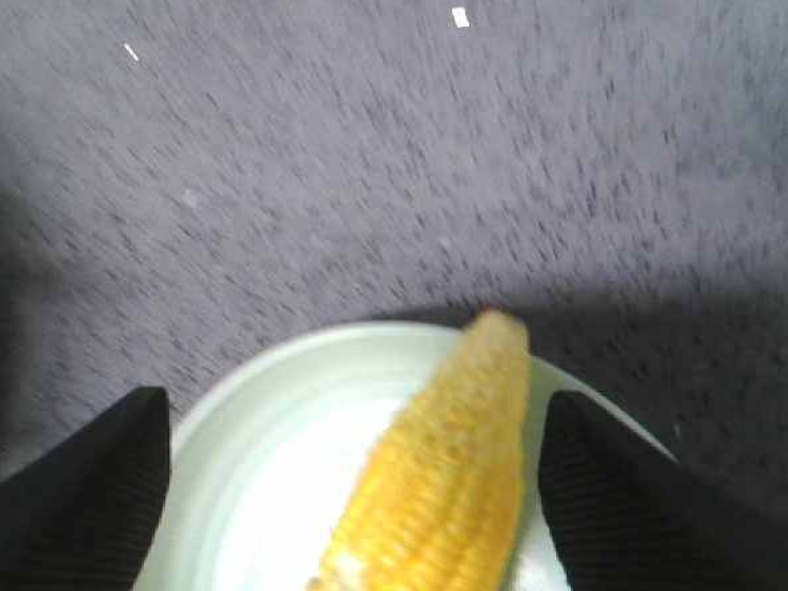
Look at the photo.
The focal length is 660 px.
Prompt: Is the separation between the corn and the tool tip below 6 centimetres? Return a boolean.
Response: True

